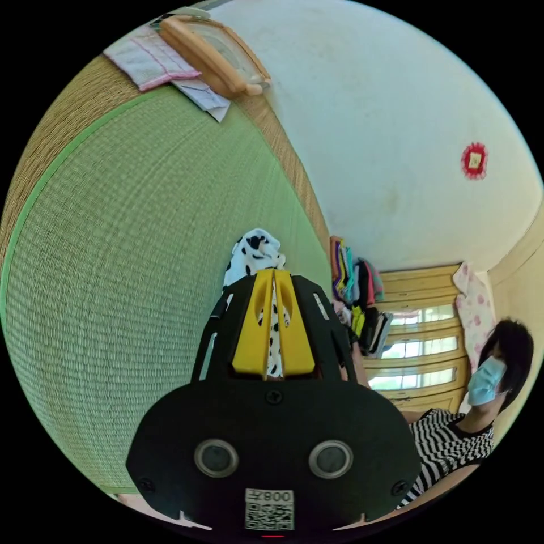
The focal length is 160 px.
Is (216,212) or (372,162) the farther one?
(372,162)

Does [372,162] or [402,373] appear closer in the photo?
[372,162]

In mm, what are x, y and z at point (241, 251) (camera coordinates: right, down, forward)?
(-72, -58, 355)

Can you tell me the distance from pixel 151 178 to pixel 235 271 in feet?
0.81

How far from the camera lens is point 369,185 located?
1.05 meters

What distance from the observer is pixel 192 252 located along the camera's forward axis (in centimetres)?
27.4

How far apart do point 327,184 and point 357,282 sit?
140.4 cm

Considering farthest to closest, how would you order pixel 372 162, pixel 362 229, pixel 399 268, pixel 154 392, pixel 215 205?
pixel 399 268 > pixel 362 229 > pixel 372 162 > pixel 215 205 > pixel 154 392

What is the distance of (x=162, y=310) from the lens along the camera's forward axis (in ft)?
0.70

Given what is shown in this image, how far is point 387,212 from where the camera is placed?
1287 millimetres

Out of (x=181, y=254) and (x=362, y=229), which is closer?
(x=181, y=254)

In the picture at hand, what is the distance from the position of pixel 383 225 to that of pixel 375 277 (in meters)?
0.85

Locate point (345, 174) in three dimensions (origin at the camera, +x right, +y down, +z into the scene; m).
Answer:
(0.569, -0.801, 1.028)

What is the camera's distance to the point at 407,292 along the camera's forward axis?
216.1cm

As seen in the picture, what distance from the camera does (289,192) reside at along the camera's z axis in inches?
29.14

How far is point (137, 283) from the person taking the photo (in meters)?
0.18

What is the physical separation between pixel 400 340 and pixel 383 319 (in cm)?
76.6

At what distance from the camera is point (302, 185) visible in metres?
0.95

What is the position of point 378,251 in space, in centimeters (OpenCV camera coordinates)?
(151.3, -35.8, 198.7)

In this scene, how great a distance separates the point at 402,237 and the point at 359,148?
4.477 feet

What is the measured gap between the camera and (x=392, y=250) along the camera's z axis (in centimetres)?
187.3

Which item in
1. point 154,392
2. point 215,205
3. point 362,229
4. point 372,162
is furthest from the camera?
point 362,229

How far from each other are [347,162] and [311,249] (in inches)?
28.55
